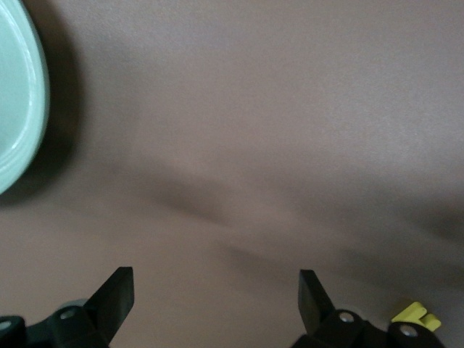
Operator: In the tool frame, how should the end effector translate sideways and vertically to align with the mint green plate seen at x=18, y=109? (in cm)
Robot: The sideways and vertical offset from the gripper's axis to the mint green plate seen at x=18, y=109 is 14.5cm to the left and 10.8cm up.
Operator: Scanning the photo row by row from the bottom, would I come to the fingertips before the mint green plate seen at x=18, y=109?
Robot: Yes.
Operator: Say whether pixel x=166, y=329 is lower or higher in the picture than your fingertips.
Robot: Pixel x=166, y=329 is lower in the picture.
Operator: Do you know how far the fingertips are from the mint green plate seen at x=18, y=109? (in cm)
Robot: Measured at the fingertips, my distance to the mint green plate seen at x=18, y=109 is 18.7cm.
